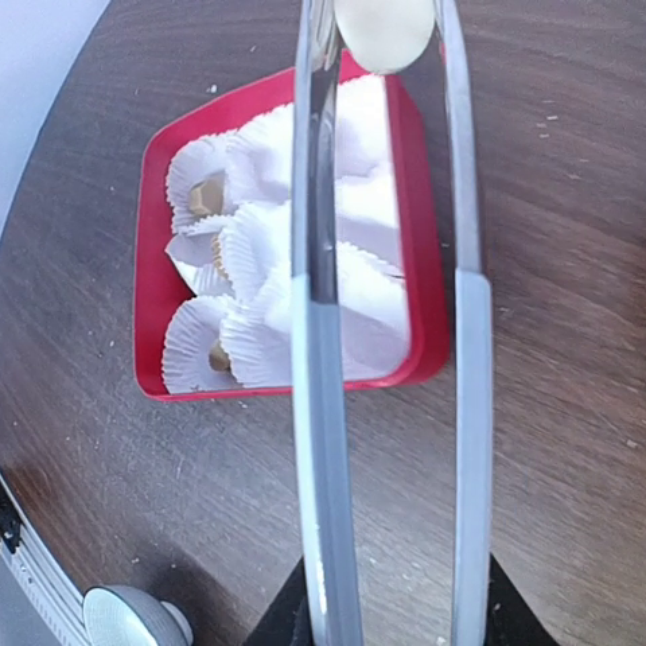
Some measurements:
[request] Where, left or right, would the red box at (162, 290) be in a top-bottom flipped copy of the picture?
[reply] left
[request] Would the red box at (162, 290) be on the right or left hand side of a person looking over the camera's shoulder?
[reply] left
